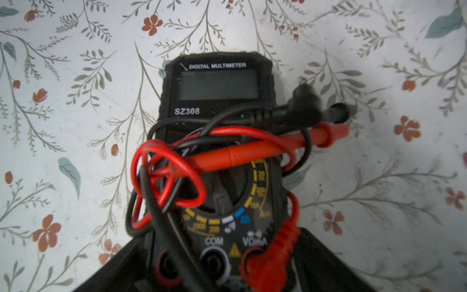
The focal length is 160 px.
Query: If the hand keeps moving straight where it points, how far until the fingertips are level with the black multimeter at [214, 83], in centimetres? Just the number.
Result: 4.0
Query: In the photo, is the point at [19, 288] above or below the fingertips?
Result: below
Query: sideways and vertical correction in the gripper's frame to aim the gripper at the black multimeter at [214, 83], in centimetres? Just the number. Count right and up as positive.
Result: -0.8, 7.4
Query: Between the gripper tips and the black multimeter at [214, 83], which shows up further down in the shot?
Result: the gripper tips
